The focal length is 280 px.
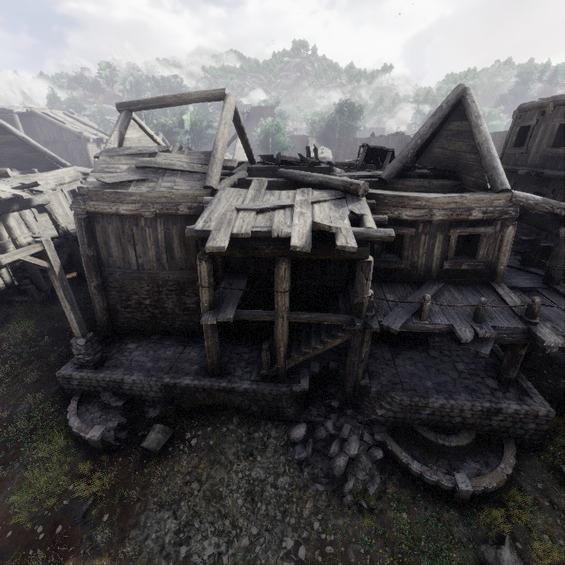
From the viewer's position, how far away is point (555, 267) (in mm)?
9523

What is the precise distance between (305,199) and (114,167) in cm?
736

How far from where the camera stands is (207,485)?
8242 millimetres

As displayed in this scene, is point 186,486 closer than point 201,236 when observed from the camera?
No

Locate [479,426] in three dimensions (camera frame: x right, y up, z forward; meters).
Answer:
(5.99, -4.38, 8.57)

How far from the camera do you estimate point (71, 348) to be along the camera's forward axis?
487 inches

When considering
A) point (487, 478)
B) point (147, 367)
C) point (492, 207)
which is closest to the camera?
point (487, 478)

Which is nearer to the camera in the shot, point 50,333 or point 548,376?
point 548,376

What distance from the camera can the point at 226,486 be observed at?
8.20 meters

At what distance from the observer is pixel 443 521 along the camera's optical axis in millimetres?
7375

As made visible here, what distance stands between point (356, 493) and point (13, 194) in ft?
57.4

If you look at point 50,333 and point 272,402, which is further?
point 50,333

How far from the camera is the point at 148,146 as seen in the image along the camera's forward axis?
10.6 m

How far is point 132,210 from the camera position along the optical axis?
9.63m

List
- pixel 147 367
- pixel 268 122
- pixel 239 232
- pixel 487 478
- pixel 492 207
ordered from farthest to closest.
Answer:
pixel 268 122 > pixel 147 367 > pixel 492 207 > pixel 487 478 > pixel 239 232

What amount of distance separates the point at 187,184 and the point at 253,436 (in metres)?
8.70

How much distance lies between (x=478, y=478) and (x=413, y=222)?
7497 mm

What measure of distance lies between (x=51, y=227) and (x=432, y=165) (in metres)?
21.3

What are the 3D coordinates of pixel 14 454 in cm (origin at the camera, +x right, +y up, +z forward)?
(-858, -550, 905)

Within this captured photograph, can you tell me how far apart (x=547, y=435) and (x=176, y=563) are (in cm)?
1129

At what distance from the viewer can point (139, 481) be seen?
27.4ft

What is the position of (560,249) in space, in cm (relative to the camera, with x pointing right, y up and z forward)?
(913, 109, 929)

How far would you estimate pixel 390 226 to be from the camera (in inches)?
368
